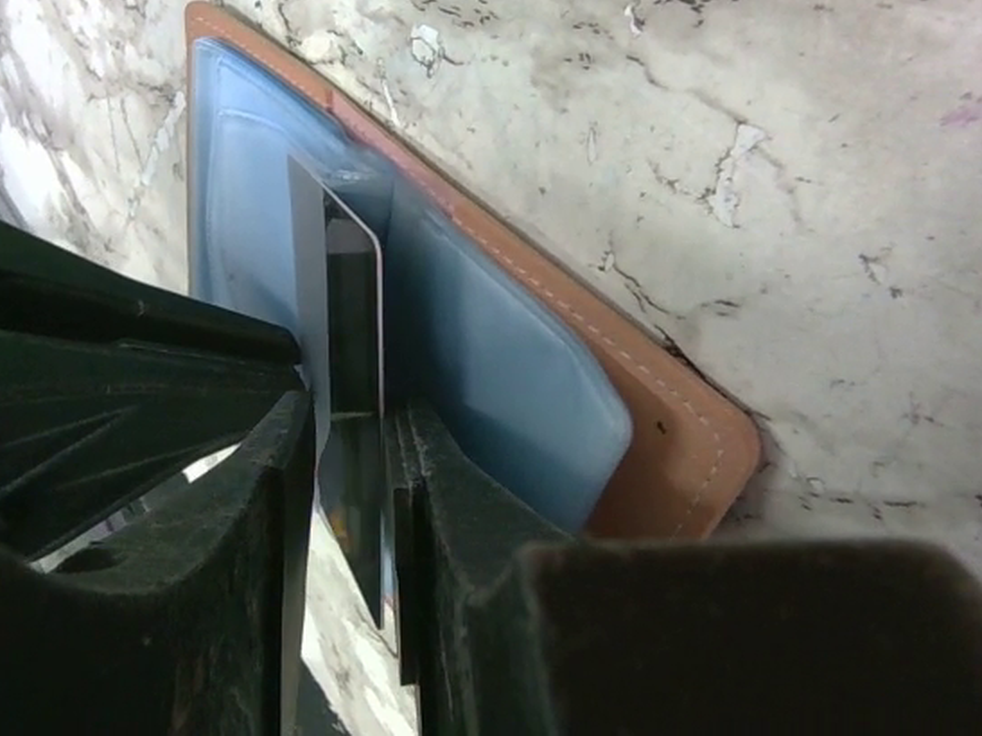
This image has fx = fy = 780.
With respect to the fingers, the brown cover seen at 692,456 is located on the right.
